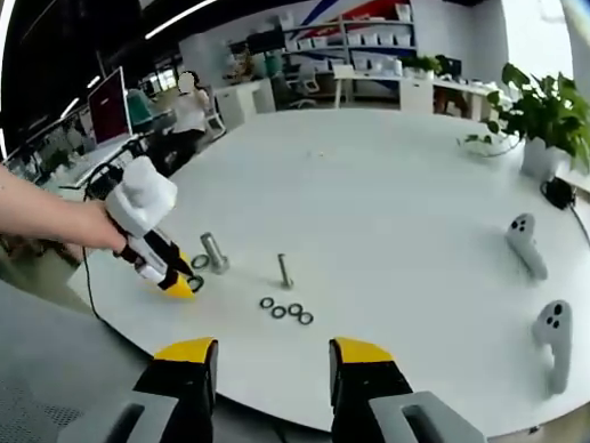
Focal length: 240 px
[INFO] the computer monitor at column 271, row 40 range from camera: 3.003 metres
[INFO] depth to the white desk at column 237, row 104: 3.175 metres
